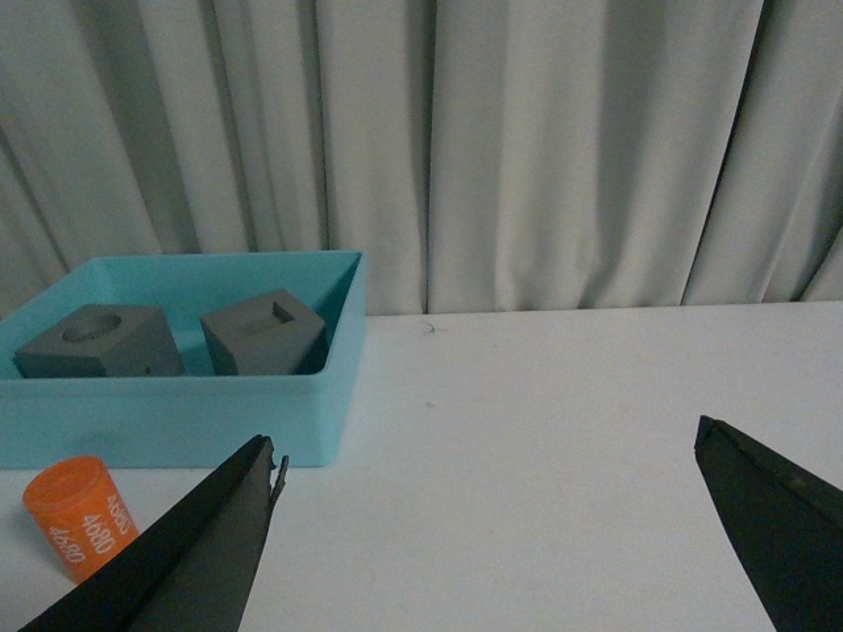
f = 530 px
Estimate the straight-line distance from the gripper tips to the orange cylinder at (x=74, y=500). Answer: 13.0 in.
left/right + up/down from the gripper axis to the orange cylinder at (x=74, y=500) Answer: Left 8.9 in and down 7.5 in.
